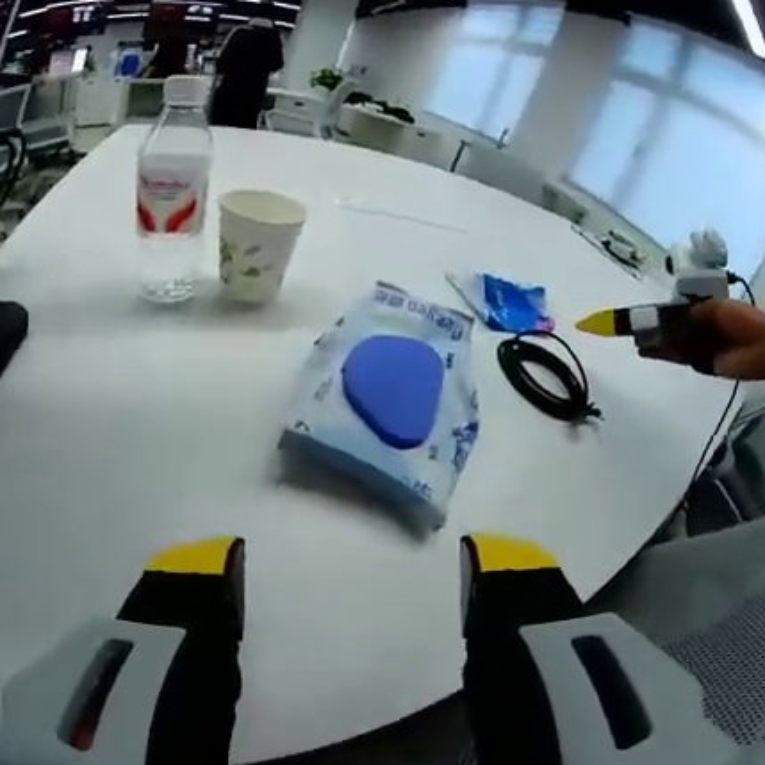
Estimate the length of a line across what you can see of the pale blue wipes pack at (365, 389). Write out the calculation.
Real span ≈ 13.2 cm
Edge pixels: (303, 365), (477, 433)
Span in the image = √((477 - 303)² + (433 - 365)²) = 187 px
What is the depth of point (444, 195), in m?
0.82
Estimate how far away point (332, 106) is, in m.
1.95
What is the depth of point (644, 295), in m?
0.98
